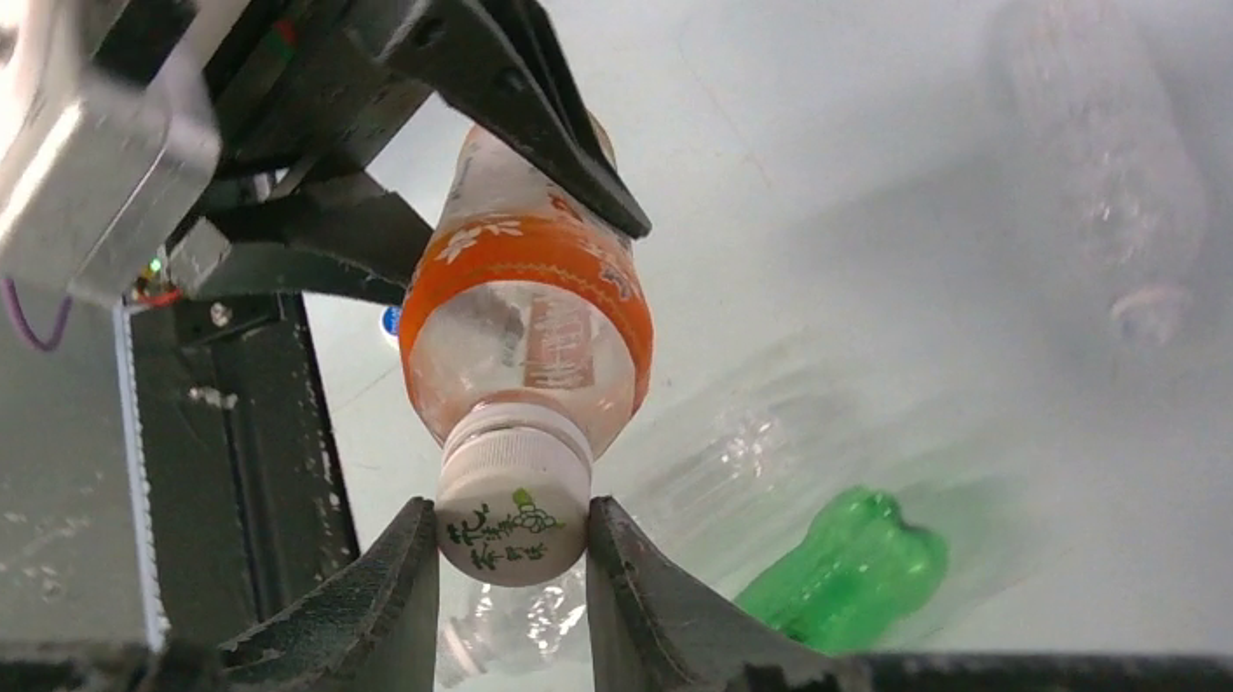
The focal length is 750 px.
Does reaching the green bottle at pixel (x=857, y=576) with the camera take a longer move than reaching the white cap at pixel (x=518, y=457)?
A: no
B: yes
B
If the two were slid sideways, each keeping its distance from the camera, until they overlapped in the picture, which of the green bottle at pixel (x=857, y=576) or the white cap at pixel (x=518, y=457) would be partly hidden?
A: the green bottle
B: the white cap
A
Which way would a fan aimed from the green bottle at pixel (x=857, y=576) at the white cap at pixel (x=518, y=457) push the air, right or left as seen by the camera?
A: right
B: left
B
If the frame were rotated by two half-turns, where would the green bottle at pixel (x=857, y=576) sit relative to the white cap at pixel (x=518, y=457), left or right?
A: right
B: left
A
